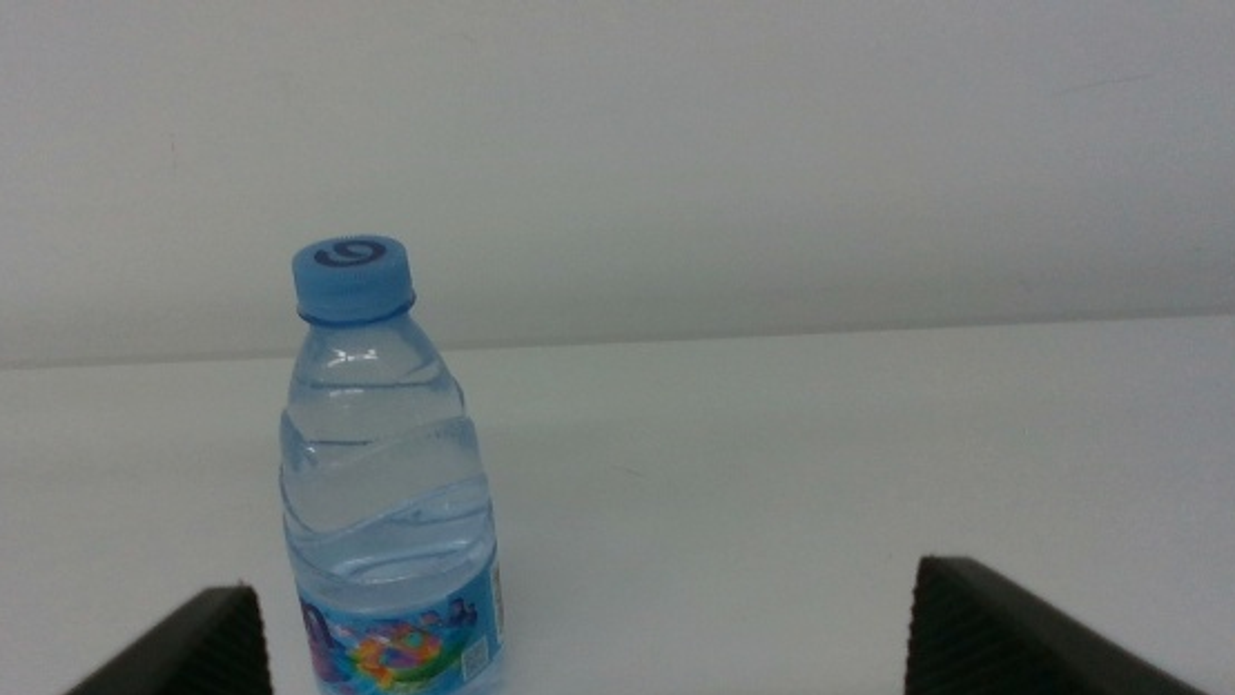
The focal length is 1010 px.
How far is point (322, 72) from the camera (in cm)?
57.2
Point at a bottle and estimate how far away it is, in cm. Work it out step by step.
Position in the image: (391, 546)
Opposite edges: (284, 500), (483, 477)
Span in pixels = sqrt((483 - 284)**2 + (500 - 477)**2) = 200 px
Physical span ~ 6.0 cm
Depth = focal length * physical span / span in pixels = 1010 * 6.0 / 200 = 30.3 cm
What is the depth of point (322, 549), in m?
0.294
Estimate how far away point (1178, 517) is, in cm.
42.5
